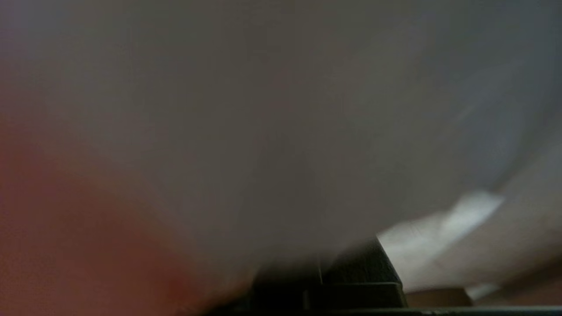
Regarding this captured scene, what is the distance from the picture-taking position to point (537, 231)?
667mm

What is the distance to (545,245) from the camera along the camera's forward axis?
723mm

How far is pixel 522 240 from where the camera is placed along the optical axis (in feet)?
2.30

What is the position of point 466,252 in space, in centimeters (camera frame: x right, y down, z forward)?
(48.9, 24.5, 74.6)

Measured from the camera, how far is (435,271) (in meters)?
0.83

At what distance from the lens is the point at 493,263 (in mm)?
808

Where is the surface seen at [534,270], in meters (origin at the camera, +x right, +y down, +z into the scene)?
(0.750, 0.326, 0.836)

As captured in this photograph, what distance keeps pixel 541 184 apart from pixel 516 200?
0.05 m

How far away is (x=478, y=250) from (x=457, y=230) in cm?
15.9

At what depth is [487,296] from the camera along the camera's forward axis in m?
0.96

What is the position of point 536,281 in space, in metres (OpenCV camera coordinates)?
(0.749, 0.356, 0.827)

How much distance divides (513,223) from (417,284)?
37.3 centimetres

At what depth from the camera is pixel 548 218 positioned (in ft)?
2.04

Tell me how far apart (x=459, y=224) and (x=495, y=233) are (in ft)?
0.40

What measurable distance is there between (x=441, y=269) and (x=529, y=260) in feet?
0.79

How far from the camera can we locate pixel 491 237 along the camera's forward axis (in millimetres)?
685

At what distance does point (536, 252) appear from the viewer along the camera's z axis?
75.9 cm
